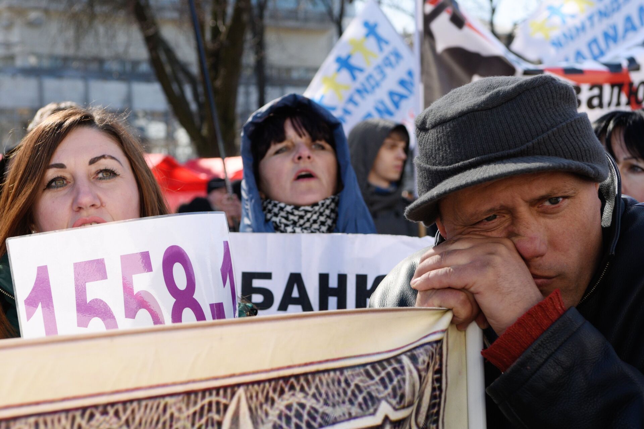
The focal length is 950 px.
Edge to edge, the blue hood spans 27cm.
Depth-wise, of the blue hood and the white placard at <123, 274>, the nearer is the white placard.
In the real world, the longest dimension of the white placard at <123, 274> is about 27cm.
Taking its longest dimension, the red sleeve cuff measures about 11cm.
